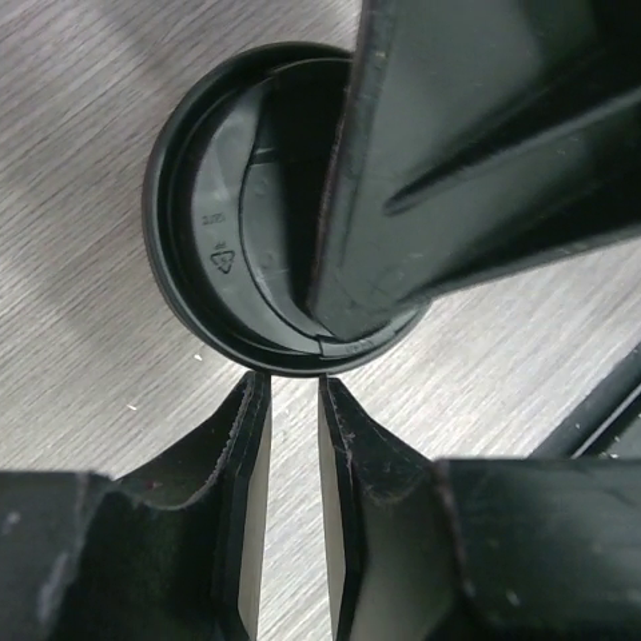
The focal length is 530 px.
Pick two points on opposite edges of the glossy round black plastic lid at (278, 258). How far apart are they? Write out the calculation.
Physical size ≈ 8.0 cm
Opposite edges: (222, 66), (313, 375)
Size in pixels = sqrt((313 - 222)^2 + (375 - 66)^2) = 322 px
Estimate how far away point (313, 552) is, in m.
0.264
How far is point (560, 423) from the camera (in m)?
0.313
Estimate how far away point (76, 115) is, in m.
0.199
